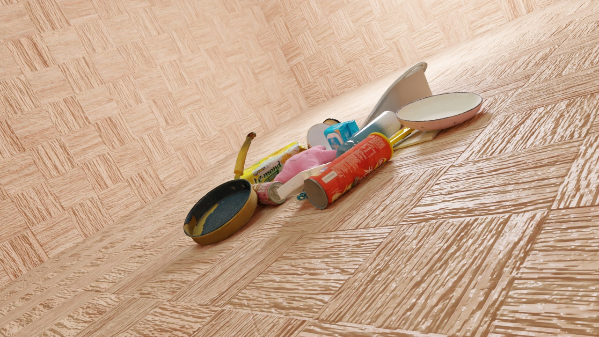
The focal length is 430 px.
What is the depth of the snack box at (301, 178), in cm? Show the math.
Edge pixels: (279, 197), (328, 163)
Actual size across the view ≈ 13.2 cm
Size in pixels = √((328 - 279)² + (197 - 163)²) = 60 px
Depth = focal length · actual size / size in pixels = 430 · 13.2 / 60 = 94.6 cm
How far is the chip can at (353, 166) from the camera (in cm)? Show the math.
Edge pixels: (307, 199), (390, 142)
Actual size across the view ≈ 20.8 cm
Size in pixels = √((390 - 307)² + (199 - 142)²) = 101 px
Depth = focal length · actual size / size in pixels = 430 · 20.8 / 101 = 88.6 cm
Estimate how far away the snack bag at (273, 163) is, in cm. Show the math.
Edge pixels: (248, 180), (305, 147)
Actual size across the view ≈ 21.3 cm
Size in pixels = √((305 - 248)² + (180 - 147)²) = 66 px
Depth = focal length · actual size / size in pixels = 430 · 21.3 / 66 = 138.8 cm
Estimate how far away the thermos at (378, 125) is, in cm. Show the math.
Edge pixels: (336, 156), (395, 113)
Actual size across the view ≈ 17.8 cm
Size in pixels = √((395 - 336)² + (156 - 113)²) = 73 px
Depth = focal length · actual size / size in pixels = 430 · 17.8 / 73 = 104.8 cm
